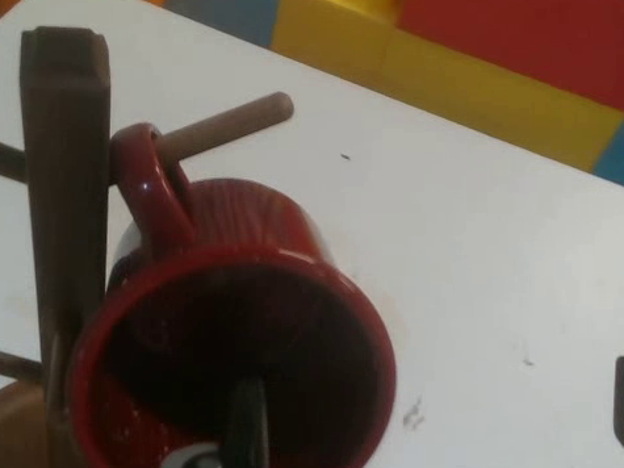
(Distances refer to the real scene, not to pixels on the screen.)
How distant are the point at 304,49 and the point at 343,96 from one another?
36.8 cm

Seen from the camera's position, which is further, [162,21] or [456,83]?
[456,83]

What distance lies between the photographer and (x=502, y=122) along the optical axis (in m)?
1.056

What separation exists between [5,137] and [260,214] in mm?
426

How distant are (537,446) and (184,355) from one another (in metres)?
0.314

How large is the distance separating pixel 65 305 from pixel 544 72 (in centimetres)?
83.4

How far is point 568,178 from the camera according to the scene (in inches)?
28.30

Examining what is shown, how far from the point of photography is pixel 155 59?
0.710 m

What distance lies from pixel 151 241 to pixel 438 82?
2.797 ft

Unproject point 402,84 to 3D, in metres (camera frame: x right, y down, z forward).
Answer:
(0.120, -0.197, 1.059)

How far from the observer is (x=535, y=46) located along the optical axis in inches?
38.23

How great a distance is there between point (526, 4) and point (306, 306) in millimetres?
744

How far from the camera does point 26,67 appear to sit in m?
0.207

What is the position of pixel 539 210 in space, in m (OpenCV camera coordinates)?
(0.194, -0.019, 0.684)

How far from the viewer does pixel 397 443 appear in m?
0.514

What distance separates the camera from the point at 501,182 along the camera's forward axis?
0.699m

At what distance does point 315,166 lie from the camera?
66.6 centimetres

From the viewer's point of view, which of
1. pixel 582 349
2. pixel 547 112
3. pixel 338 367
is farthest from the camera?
pixel 547 112

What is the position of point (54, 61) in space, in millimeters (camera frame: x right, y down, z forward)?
(-67, -45, 208)

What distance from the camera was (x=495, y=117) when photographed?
1053 millimetres

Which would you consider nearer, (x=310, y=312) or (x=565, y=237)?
(x=310, y=312)

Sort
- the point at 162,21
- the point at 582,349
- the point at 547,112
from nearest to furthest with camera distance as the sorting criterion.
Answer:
the point at 582,349
the point at 162,21
the point at 547,112

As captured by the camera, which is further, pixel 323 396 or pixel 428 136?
pixel 428 136
